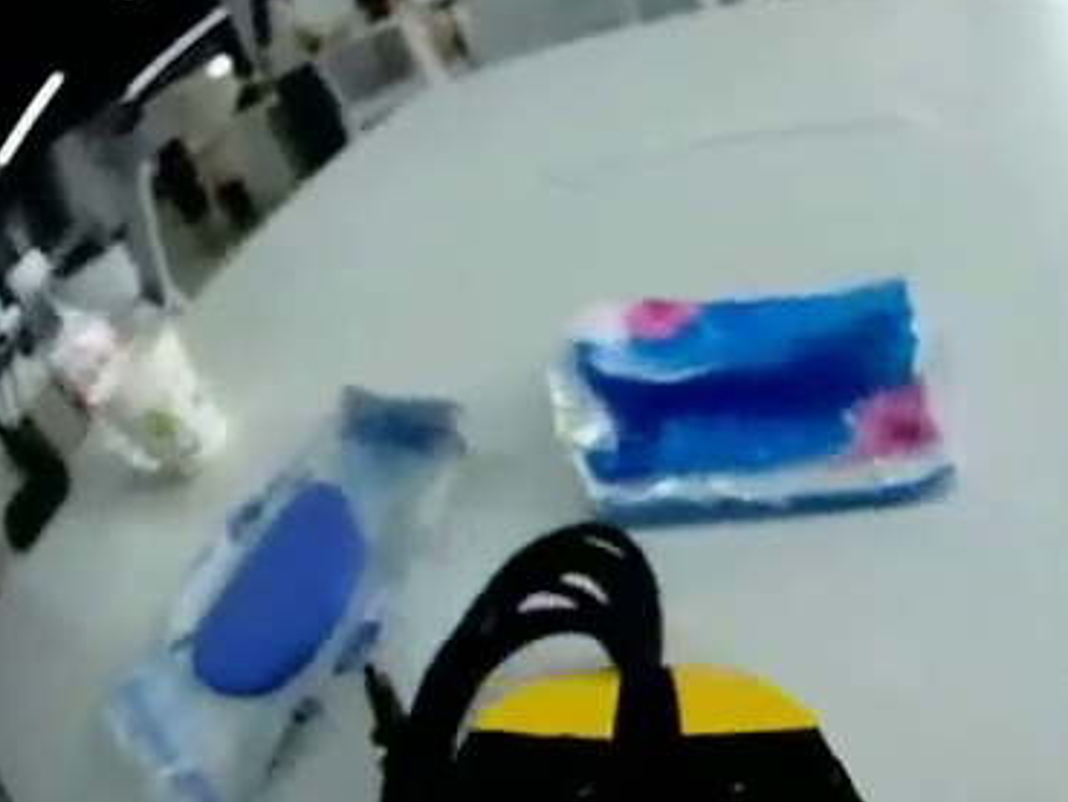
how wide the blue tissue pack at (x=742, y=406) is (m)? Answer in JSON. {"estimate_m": 0.133}
